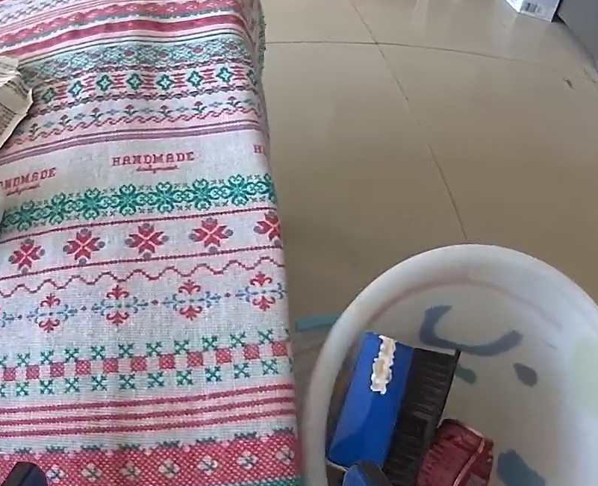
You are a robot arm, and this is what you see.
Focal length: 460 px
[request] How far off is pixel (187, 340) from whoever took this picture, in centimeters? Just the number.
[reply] 17.2
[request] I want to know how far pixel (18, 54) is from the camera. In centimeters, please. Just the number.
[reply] 26.4
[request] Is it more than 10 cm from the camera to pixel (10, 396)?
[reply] yes
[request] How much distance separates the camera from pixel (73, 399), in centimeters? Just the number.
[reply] 15.0
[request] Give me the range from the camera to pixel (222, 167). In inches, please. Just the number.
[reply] 8.7
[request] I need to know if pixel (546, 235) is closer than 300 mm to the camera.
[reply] no
